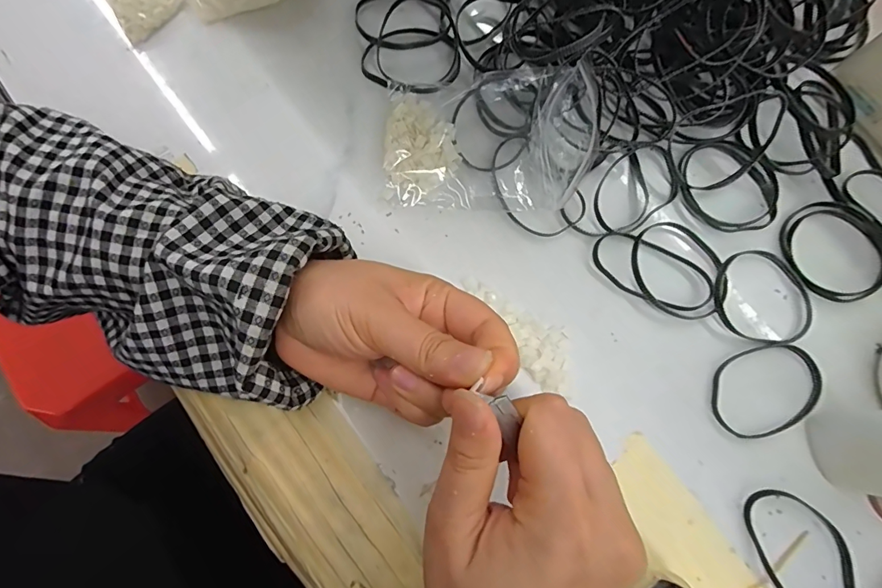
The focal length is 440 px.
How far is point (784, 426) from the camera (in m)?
0.26
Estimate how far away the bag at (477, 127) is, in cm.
27.9
